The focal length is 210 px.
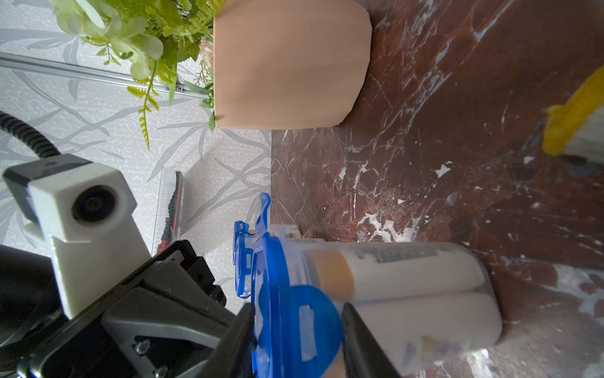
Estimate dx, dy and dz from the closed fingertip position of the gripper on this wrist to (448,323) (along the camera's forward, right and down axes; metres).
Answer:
(0.021, 0.084, 0.017)

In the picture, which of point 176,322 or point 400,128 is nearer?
point 176,322

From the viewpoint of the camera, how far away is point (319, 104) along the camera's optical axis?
0.275 metres

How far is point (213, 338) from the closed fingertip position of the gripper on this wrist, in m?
0.050

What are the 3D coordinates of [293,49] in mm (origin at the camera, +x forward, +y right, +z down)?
(225, -2, -139)

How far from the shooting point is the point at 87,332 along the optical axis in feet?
0.368

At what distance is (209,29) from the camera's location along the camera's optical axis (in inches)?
8.26

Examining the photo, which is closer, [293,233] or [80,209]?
[80,209]

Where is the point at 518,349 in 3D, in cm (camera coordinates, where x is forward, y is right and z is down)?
(12.6, 13.3, 8.8)

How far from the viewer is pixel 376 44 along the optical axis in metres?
0.261

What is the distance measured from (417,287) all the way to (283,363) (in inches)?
3.15

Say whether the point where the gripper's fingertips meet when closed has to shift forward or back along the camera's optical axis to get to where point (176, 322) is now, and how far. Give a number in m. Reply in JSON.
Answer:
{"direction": "forward", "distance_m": 0.019}

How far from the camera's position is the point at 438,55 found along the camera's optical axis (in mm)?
183

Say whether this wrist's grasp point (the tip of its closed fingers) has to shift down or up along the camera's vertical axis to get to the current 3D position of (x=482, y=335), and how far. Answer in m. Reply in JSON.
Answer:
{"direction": "down", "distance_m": 0.029}

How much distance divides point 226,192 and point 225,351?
0.830 m

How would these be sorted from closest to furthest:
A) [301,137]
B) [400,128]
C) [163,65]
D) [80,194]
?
[80,194] → [400,128] → [163,65] → [301,137]

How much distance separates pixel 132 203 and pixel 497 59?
25.4 cm

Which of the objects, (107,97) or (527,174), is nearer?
(527,174)

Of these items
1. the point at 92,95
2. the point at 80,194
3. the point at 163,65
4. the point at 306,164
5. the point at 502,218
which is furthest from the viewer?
the point at 92,95

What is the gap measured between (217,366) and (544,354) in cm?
17.1

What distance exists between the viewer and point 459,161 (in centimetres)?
16.2

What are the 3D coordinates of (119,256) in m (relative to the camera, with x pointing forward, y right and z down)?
(0.140, -0.115, 0.041)

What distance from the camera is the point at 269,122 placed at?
0.285 metres

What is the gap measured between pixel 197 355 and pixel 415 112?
0.823ft

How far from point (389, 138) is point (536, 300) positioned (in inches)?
6.43

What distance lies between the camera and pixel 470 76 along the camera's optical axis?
0.517 feet

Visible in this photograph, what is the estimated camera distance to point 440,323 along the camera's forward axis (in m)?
0.113
